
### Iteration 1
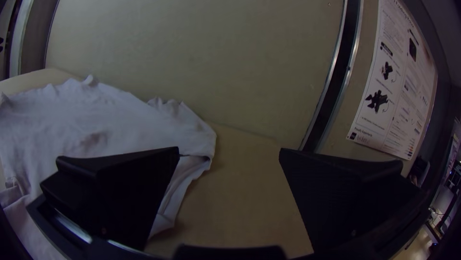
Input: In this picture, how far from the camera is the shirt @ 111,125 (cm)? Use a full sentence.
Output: Judging by eye, the shirt @ 111,125 is 31.6 centimetres from the camera.

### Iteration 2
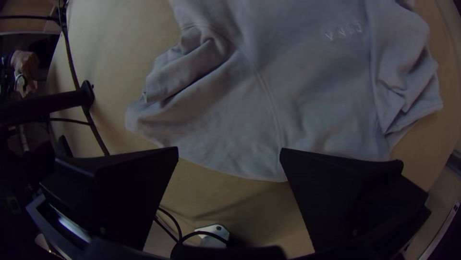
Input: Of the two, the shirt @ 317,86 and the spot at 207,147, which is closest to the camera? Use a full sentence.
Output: For the shirt @ 317,86 versus the spot at 207,147, closer to the camera is the shirt @ 317,86.
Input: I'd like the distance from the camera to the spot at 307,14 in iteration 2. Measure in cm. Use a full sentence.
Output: From the lens, the spot at 307,14 in iteration 2 is about 13.5 centimetres away.
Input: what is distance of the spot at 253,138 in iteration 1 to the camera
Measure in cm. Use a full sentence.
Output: Measured from the camera, the spot at 253,138 in iteration 1 is 53.5 centimetres away.

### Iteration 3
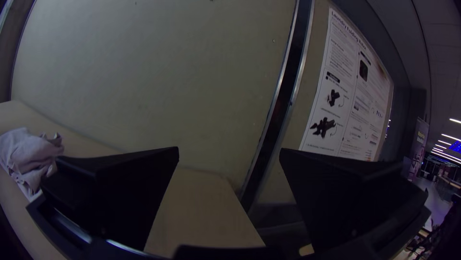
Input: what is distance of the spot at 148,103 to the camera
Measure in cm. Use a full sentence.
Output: From the viewpoint of this photo, the spot at 148,103 is 53.3 centimetres away.
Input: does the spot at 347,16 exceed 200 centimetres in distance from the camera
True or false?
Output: False
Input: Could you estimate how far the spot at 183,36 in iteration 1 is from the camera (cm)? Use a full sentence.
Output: Judging by eye, the spot at 183,36 in iteration 1 is 50.0 centimetres from the camera.
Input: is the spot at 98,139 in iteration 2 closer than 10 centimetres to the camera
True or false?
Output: False
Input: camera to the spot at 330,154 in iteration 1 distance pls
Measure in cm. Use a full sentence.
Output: Measured from the camera, the spot at 330,154 in iteration 1 is 61.7 centimetres away.
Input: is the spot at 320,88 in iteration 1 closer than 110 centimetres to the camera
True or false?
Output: True
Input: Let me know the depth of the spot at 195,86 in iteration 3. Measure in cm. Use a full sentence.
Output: Seen from the camera, the spot at 195,86 in iteration 3 lies at a depth of 57.3 centimetres.
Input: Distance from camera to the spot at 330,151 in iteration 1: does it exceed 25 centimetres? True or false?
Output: True
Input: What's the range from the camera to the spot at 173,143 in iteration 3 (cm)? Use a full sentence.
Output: The depth of the spot at 173,143 in iteration 3 is 57.5 centimetres.
